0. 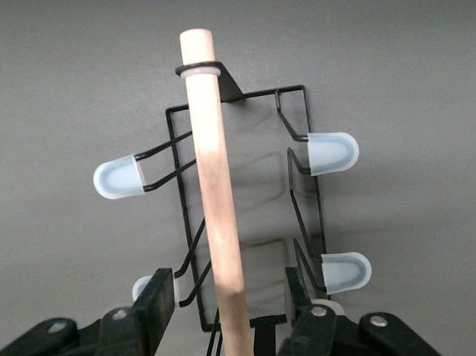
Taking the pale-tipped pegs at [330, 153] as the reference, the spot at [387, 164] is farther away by 14.5 centimeters.
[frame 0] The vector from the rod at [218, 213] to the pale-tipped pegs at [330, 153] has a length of 6.2 centimeters.
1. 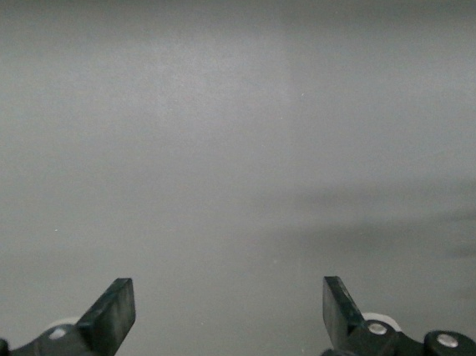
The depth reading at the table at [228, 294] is 58.4 centimeters.
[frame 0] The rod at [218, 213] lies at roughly 13.1 centimeters from the camera.
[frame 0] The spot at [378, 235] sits 30.6 centimeters from the camera.
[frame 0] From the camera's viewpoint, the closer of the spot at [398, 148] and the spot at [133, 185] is the spot at [133, 185].
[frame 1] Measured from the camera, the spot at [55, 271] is 60.0 centimeters away.
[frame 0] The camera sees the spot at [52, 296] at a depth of 33.8 centimeters.
